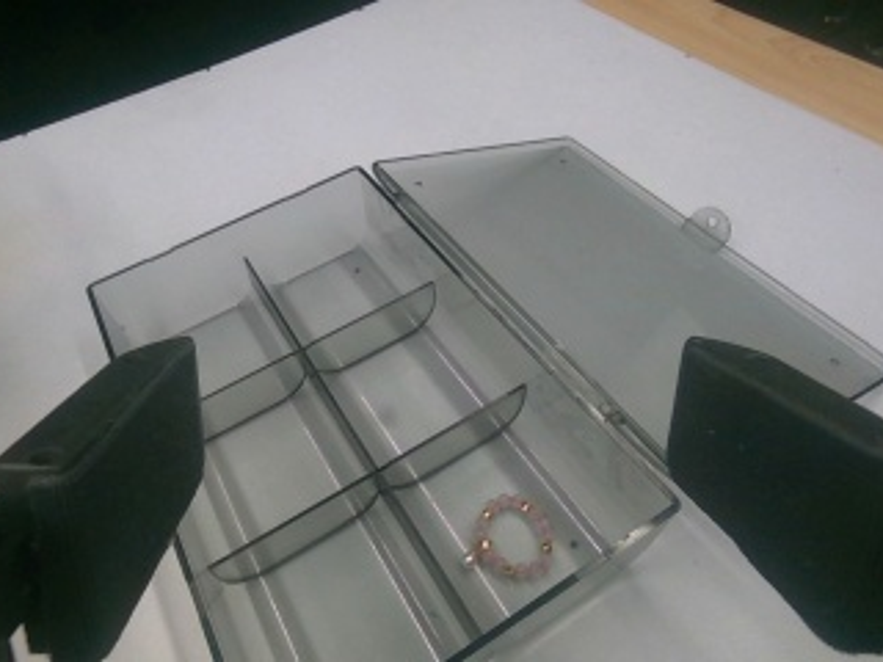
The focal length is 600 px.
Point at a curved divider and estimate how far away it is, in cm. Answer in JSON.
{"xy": [440, 450], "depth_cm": 20.8}
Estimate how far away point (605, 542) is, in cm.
19.7
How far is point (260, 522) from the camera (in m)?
0.215
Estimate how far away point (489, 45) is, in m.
0.406
